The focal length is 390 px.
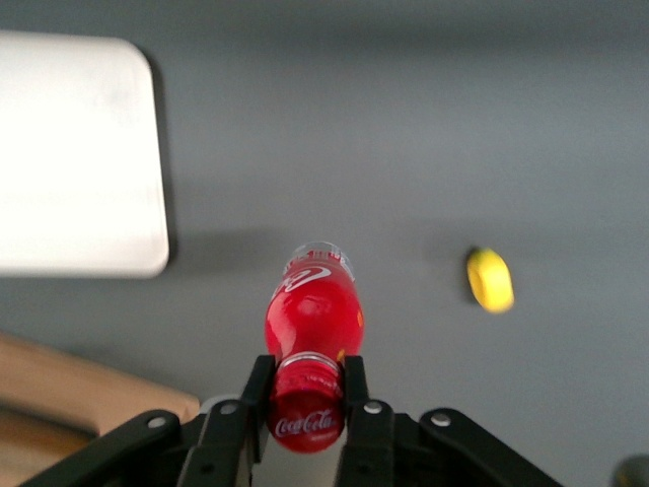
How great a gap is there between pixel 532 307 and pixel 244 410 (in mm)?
553

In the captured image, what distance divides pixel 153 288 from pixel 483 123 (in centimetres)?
46.0

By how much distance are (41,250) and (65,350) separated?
14.8cm

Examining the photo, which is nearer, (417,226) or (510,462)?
(510,462)

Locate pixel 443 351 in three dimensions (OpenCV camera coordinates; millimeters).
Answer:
(169, 159, 575)

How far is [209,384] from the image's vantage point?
0.56 meters

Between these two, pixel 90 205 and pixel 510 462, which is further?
pixel 90 205

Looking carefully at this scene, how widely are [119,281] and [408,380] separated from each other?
16.92 inches

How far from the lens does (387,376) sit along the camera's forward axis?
0.58 metres

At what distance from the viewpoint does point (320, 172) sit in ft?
1.54

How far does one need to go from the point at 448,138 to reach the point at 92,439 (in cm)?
53.2

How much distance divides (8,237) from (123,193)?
0.15m

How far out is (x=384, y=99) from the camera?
1.462ft

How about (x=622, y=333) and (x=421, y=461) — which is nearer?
(x=421, y=461)

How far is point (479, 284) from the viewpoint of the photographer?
502mm

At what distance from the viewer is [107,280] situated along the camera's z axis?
0.50 meters

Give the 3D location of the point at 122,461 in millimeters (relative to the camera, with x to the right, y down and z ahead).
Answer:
(-48, 50, 89)

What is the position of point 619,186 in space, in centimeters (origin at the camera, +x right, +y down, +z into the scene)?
(37.8, -7.6, 50.4)

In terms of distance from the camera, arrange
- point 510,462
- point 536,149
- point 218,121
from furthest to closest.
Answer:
1. point 536,149
2. point 218,121
3. point 510,462

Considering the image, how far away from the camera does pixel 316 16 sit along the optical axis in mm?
411

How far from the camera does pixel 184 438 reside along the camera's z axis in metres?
0.10

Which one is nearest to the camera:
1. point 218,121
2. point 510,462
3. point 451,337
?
point 510,462

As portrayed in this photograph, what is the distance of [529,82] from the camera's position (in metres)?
0.45
